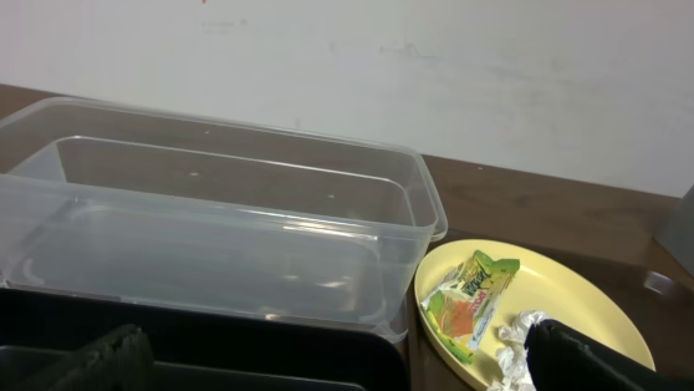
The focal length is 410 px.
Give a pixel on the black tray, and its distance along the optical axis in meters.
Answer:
(185, 362), 0.256 meters

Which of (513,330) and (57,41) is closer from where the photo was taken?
(513,330)

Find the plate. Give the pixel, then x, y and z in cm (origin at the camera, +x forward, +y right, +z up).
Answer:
(582, 301), at (36.2, 21.1, -9.5)

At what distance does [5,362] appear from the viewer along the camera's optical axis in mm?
235

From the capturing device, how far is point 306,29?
53.1 cm

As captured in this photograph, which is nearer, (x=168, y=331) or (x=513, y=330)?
(x=168, y=331)

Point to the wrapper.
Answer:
(470, 301)

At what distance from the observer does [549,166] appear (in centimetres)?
62.8

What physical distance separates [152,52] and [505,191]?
0.522 meters

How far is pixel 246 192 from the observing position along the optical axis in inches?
15.64

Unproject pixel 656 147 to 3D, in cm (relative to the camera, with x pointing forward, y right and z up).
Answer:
(61.1, 46.3, 7.2)

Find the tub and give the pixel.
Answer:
(198, 213)

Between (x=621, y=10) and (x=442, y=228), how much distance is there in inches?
18.05

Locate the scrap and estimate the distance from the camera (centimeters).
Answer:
[514,355], 29.5 centimeters

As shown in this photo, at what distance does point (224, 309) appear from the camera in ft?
0.958

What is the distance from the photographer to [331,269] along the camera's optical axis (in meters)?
0.274

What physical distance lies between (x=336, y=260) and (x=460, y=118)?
1.300 feet

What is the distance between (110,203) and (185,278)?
0.073 metres

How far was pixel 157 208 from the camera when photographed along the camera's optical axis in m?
0.242

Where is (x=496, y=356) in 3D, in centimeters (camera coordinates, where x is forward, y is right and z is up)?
(30.0, 11.1, -12.0)

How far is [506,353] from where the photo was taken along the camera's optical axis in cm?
28.9
